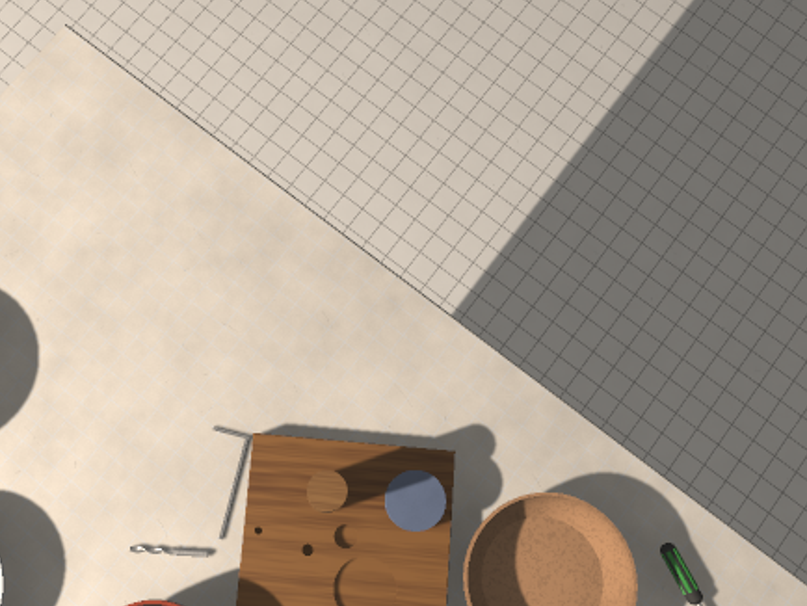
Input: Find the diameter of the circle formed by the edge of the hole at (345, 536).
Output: 1.8 cm
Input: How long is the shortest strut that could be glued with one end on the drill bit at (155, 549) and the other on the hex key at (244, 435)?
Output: 1.2 cm
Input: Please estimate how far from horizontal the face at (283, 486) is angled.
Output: 0 deg
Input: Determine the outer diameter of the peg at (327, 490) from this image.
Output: 2.8 cm
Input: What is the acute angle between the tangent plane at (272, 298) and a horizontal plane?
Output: 0 deg
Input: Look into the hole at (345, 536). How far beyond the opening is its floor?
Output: 0.5 cm
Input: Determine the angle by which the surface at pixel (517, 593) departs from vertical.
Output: 90 deg
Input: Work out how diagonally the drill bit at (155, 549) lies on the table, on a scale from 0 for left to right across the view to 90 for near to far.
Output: 2 deg
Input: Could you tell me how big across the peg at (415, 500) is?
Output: 4.4 cm
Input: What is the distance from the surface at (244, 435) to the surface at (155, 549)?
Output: 10.7 cm
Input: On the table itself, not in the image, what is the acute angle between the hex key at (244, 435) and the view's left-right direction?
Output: 77 deg
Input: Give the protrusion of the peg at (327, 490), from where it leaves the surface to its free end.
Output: 6.6 cm
